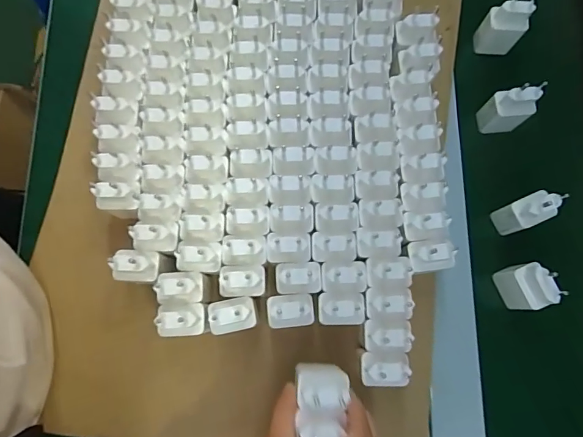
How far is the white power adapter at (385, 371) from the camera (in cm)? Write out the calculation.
Edges: (360, 371), (411, 371)
Actual size ≈ 4.2 cm
Size in the image = 411 - 360 = 51 px
Focal length ≈ 420 px
Distance from the camera = focal length × actual size / size in the image = 420 × 4.2 / 51 = 34.6 cm
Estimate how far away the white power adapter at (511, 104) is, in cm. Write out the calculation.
Edges: (476, 113), (543, 94)
Actual size ≈ 7.1 cm
Size in the image = √((543 - 476)² + (113 - 94)²) = 70 px
Distance from the camera = focal length × actual size / size in the image = 420 × 7.1 / 70 = 42.6 cm
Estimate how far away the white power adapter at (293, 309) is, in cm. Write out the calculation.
Edges: (266, 311), (313, 311)
Actual size ≈ 3.9 cm
Size in the image = 313 - 266 = 47 px
Distance from the camera = focal length × actual size / size in the image = 420 × 3.9 / 47 = 34.9 cm
